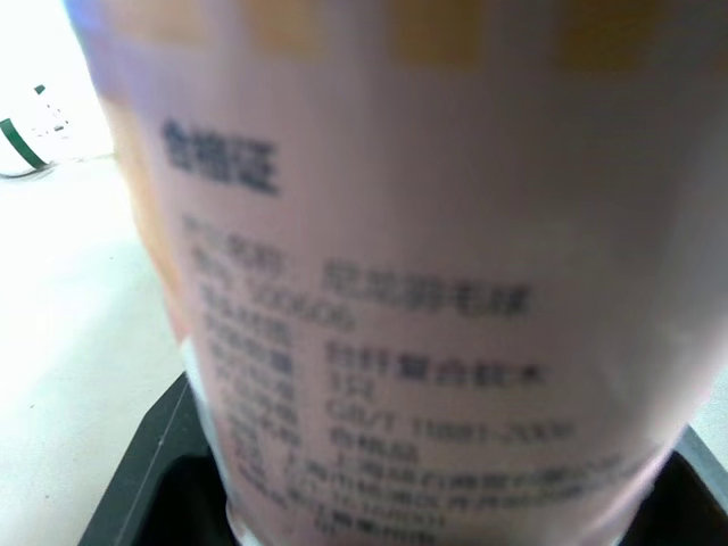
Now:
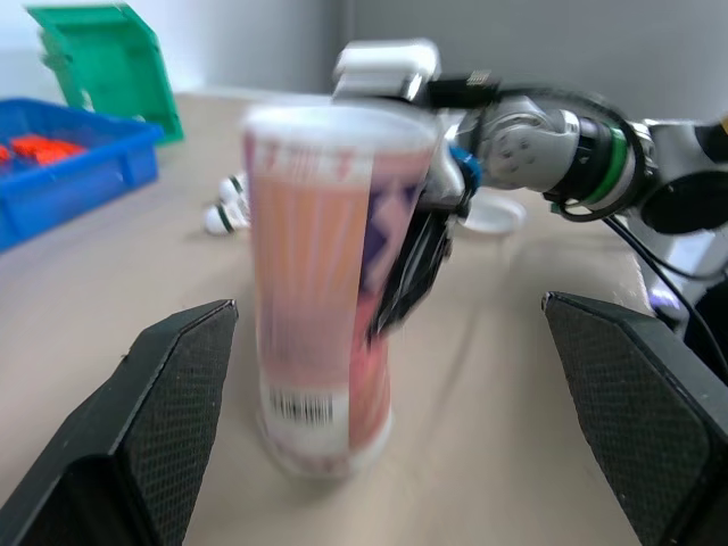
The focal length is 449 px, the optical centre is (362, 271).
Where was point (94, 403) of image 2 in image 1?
on the gripper
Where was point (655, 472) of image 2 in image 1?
on the gripper
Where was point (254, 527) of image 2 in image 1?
out of view
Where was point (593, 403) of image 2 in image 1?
on the gripper
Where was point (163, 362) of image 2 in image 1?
on the gripper
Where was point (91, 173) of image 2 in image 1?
out of view
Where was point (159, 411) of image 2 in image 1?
on the gripper
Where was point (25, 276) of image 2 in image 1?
out of view
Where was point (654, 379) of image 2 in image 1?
on the gripper
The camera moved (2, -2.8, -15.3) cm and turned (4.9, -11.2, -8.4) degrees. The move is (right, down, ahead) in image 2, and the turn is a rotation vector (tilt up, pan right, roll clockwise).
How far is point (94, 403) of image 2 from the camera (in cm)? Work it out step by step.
Same point in image 1: it moves with the camera, so can't triangulate
Depth ~ 6.2 cm
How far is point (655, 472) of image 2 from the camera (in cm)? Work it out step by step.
Same point in image 1: it moves with the camera, so can't triangulate
Depth ~ 6.5 cm
